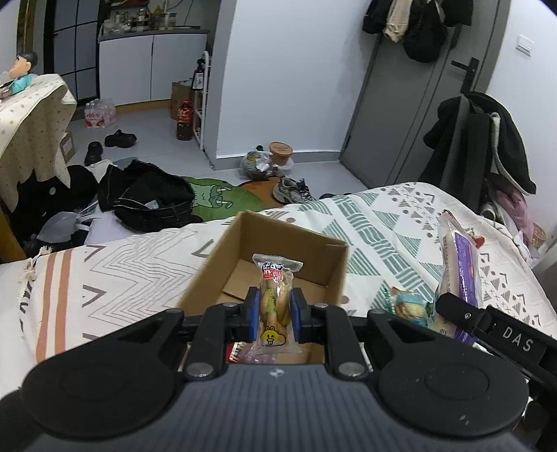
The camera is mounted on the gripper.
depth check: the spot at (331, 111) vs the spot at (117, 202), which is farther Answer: The spot at (331, 111).
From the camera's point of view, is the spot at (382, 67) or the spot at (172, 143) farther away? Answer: The spot at (172, 143).
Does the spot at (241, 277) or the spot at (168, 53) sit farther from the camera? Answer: The spot at (168, 53).
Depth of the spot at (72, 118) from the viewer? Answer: 1.69 m.
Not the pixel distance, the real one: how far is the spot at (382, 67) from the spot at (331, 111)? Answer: 0.44 m.
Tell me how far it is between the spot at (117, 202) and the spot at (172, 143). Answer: 0.89 m.
